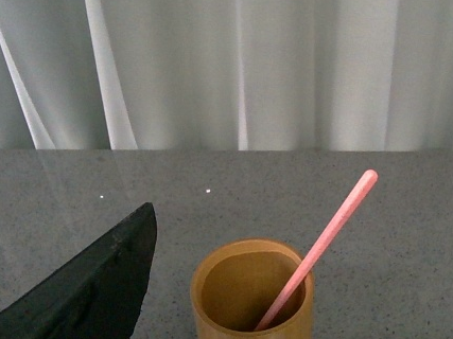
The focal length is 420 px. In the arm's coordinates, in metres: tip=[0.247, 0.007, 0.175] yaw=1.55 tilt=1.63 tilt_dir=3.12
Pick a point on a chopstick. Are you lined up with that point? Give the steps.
Chopstick: pixel (318, 248)
Spot straight below the gripper: below the image
Error right in the image: about 0.009 m
Error up in the image: about 0.130 m
Image right, in the arm's axes = (cos(yaw), sin(yaw)) = (cos(1.55), sin(1.55)) = (0.021, 1.000)
Image up, in the arm's axes = (-sin(yaw), cos(yaw)) = (-1.000, 0.021)
Move = error right * image right + error up * image up = 0.009 * (0.021, 1.000) + 0.130 * (-1.000, 0.021) = (-0.130, 0.012) m
Goal = tip + move = (0.247, 0.007) + (-0.130, 0.012) = (0.117, 0.019) m
Length of the move = sqrt((-0.130)^2 + 0.012^2) = 0.131 m
Lined up (within 0.02 m)? 0.131 >= 0.02, so no
